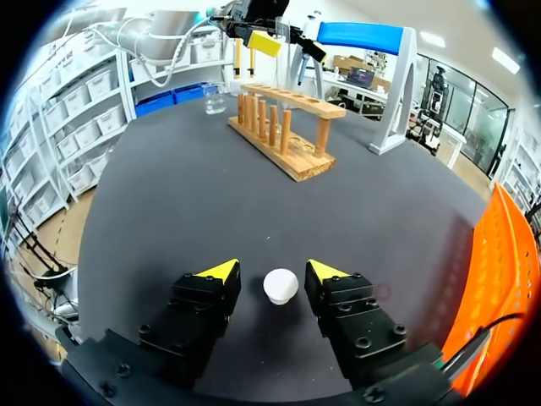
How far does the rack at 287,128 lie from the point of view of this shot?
The rack at 287,128 lies at roughly 0.209 m from the camera.
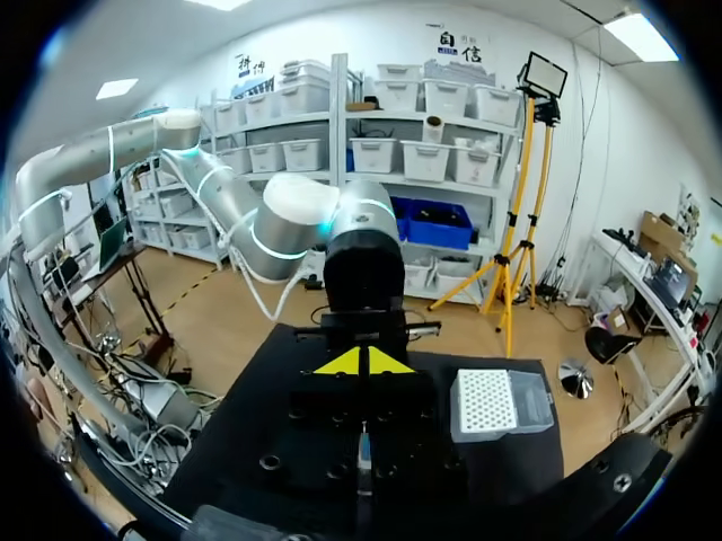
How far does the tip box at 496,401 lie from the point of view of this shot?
The tip box at 496,401 lies at roughly 0.311 m from the camera.
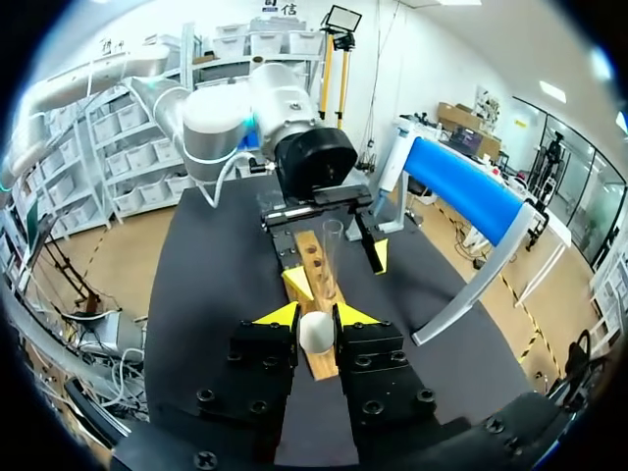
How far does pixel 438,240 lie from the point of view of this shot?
Pixel 438,240 lies at roughly 1.684 m from the camera.
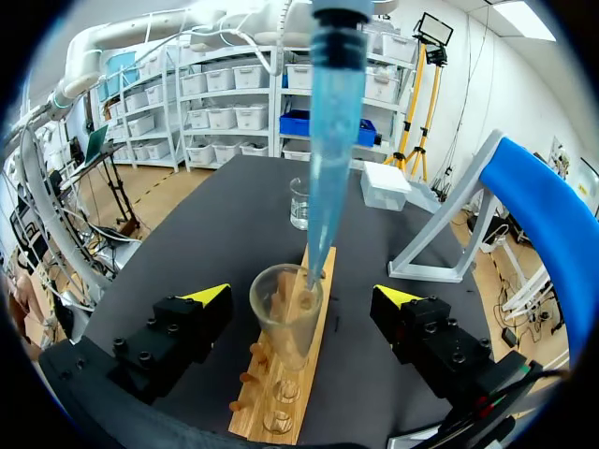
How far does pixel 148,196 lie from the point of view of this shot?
Pixel 148,196 lies at roughly 1.726 m from the camera.
